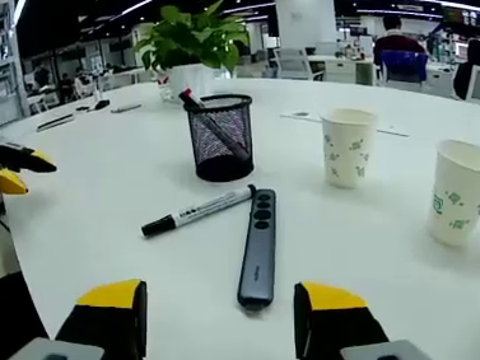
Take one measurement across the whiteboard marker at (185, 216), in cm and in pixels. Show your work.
True size ≈ 12.9 cm
Endpoints: (141, 233), (254, 191)
Apparent size = √((254 - 141)² + (233 - 191)²) = 121 px
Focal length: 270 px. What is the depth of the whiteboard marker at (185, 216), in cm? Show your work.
Distance from the camera = focal length × true size / apparent size = 270 × 12.9 / 121 = 28.8 cm
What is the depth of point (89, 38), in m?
5.133
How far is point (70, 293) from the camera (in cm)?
18.9
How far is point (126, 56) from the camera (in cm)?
557.7
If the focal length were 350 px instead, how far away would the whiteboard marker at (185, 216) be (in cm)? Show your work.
Distance from the camera = focal length × true size / apparent size = 350 × 12.9 / 121 = 37.3 cm
